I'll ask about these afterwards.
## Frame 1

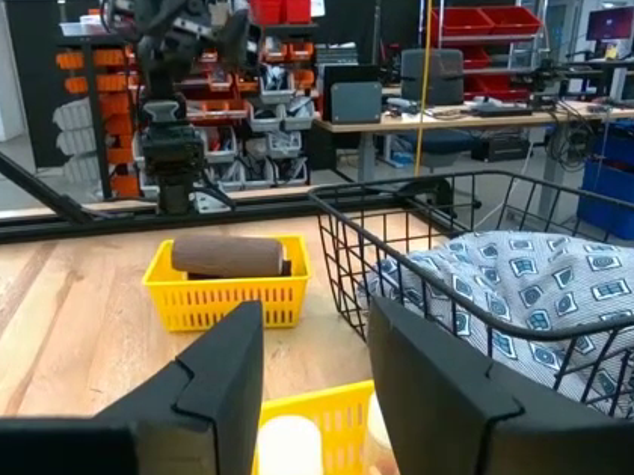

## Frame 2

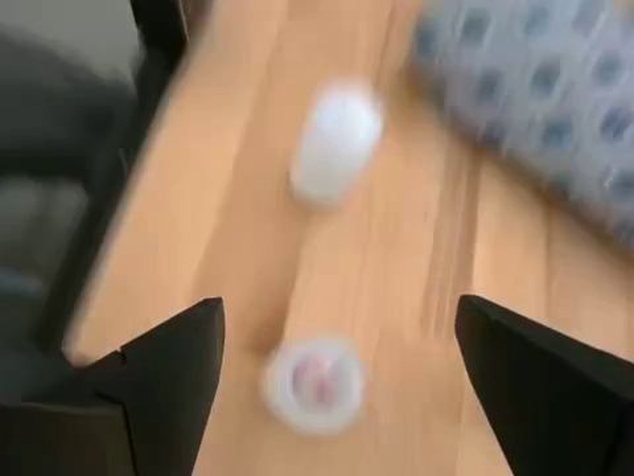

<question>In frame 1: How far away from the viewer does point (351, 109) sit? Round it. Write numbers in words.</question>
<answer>Two hundred fifteen centimetres.</answer>
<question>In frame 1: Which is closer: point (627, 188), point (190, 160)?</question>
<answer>Point (190, 160).</answer>
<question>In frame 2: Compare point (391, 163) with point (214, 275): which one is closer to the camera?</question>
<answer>Point (214, 275).</answer>
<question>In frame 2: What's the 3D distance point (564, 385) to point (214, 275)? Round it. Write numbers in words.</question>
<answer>Seventeen centimetres.</answer>
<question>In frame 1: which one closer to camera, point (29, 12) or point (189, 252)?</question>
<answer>Point (189, 252).</answer>
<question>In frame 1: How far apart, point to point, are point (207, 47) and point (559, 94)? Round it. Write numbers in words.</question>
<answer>Three hundred nine centimetres.</answer>
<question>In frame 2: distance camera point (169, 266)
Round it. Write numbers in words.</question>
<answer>Twenty-one centimetres.</answer>
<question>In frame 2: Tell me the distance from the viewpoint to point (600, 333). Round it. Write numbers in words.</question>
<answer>Twenty-four centimetres.</answer>
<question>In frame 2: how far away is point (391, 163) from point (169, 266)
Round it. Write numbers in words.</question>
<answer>Fourteen centimetres.</answer>
